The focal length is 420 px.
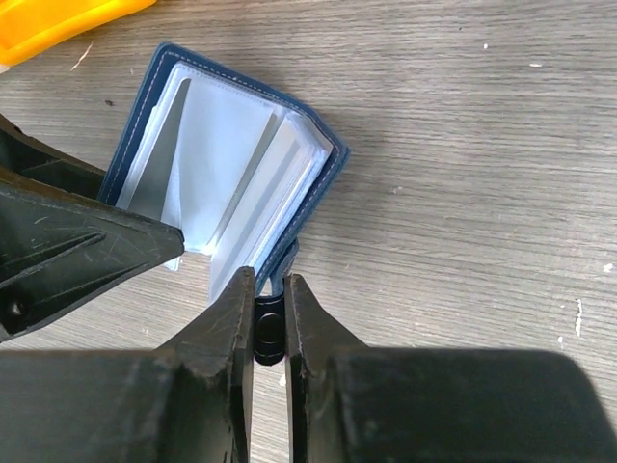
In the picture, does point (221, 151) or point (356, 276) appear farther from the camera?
point (356, 276)

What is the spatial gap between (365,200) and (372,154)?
2.3 centimetres

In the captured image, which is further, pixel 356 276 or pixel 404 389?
pixel 356 276

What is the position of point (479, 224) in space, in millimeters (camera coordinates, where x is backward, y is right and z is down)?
(-198, 79, -3)

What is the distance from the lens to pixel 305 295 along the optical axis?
0.115m

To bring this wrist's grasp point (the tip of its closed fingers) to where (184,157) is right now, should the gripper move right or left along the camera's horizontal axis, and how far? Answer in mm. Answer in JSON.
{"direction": "left", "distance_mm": 40}

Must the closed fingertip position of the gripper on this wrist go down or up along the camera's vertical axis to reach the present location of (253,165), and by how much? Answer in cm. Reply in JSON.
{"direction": "up", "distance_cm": 4.6}

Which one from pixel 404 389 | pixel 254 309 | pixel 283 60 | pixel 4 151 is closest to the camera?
pixel 404 389

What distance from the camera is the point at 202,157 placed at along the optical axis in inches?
6.97

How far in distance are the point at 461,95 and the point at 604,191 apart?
2.80 inches

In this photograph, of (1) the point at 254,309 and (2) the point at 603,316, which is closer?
(1) the point at 254,309

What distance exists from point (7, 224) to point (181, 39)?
0.140 metres

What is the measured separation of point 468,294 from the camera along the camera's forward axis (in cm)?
20.6

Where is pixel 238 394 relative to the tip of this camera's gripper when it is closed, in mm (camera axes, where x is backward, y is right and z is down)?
(66, -1, 15)

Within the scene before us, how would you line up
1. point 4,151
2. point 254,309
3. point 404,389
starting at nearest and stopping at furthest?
point 404,389
point 254,309
point 4,151

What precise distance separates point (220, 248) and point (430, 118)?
0.374 feet

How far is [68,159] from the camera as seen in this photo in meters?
0.191

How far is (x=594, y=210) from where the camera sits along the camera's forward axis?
0.600ft

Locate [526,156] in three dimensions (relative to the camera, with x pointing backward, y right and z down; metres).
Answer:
(-0.187, 0.095, -0.032)

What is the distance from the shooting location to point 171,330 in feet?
0.894

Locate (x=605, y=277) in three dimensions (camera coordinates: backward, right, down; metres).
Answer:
(-0.186, 0.127, 0.020)

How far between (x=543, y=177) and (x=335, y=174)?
95 mm

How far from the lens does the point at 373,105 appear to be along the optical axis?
204 mm

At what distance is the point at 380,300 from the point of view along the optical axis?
22.1 cm

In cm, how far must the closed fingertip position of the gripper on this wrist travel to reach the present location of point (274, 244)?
2.3

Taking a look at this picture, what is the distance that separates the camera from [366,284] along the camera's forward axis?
0.222 meters

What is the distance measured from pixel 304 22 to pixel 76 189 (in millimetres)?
139
